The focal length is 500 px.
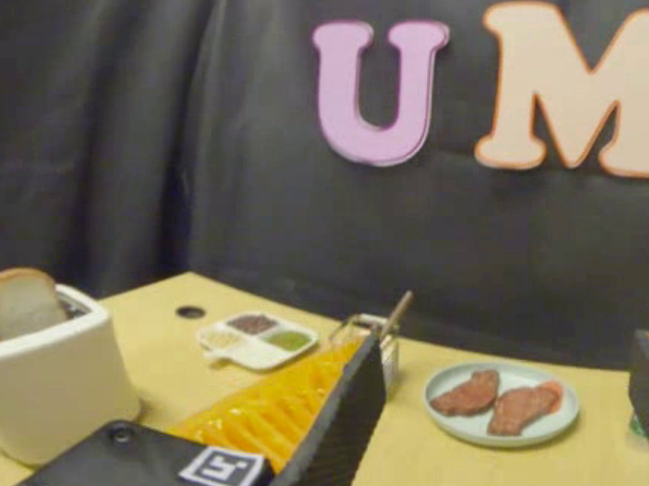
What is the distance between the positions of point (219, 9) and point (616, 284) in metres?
1.07

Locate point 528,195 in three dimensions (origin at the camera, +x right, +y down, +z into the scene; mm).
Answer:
(329, -86, 759)

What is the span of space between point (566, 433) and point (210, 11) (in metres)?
1.20

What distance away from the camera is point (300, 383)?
0.426ft

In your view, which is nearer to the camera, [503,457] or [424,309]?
[503,457]

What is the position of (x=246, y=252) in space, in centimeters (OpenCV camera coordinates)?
(-18.6, 3.1, 118.5)

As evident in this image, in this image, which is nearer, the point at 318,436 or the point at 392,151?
the point at 318,436

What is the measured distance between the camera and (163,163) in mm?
1137

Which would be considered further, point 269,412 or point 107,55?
point 107,55

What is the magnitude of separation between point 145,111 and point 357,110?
0.52 metres

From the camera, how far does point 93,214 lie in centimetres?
105.2

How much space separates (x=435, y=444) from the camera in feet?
1.83

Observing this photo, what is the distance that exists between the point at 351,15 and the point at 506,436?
33.07 inches

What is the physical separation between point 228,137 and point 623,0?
0.88 meters

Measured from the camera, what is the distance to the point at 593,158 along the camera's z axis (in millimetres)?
675

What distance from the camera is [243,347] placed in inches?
30.21

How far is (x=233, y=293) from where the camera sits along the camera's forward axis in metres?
0.99

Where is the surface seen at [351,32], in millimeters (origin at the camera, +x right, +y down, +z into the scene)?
(30, -443, 860)

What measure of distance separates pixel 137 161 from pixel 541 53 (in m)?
0.90

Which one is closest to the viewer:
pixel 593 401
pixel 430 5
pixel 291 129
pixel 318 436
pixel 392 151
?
pixel 318 436

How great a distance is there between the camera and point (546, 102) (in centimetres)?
68.6

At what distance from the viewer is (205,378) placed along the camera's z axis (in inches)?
27.18

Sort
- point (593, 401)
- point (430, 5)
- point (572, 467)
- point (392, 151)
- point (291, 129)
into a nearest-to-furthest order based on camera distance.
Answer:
point (572, 467) → point (593, 401) → point (430, 5) → point (392, 151) → point (291, 129)
